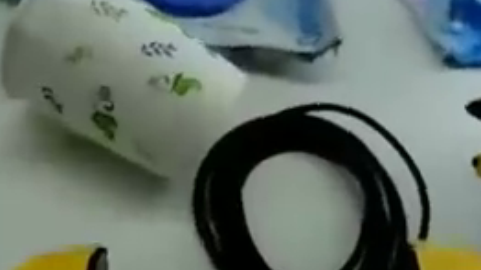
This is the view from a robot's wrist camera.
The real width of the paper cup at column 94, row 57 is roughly 0.06 meters.
